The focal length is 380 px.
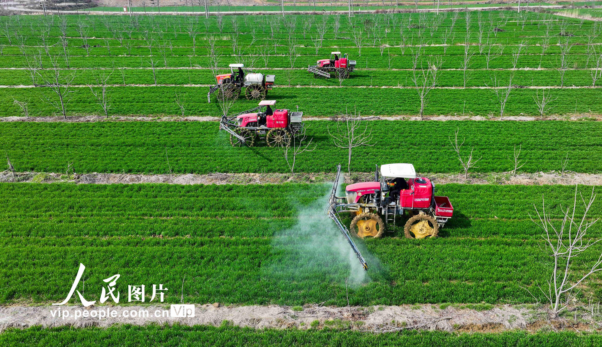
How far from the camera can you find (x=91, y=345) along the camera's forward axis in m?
8.84

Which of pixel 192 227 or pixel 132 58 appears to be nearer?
pixel 192 227

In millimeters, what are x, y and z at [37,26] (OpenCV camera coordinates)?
(-46654, -26031, 66688)

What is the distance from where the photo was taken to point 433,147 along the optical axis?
20250mm

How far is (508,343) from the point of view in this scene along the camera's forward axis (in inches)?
346

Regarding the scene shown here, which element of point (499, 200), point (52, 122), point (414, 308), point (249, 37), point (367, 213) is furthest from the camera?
point (249, 37)

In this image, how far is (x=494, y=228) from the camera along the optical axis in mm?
13141

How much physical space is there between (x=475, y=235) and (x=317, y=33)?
56.3 meters

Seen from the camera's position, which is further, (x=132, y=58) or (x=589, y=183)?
(x=132, y=58)

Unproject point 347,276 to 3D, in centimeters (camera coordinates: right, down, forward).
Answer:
(137, 303, 1109)

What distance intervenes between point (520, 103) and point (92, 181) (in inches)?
1100

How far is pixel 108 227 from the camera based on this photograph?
13484mm

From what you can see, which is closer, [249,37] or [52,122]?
[52,122]

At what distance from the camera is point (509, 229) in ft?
42.8

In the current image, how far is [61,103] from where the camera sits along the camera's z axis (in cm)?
2684

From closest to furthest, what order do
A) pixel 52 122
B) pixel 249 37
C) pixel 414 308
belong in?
1. pixel 414 308
2. pixel 52 122
3. pixel 249 37

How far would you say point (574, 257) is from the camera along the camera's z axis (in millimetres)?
11594

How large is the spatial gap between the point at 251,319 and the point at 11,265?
7902 millimetres

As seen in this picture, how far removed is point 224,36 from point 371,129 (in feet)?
151

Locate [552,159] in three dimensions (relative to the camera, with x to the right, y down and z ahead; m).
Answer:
(12.32, -0.68, 18.44)

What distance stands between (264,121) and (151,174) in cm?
660

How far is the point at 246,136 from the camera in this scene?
21062 millimetres

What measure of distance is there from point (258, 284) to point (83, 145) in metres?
15.8
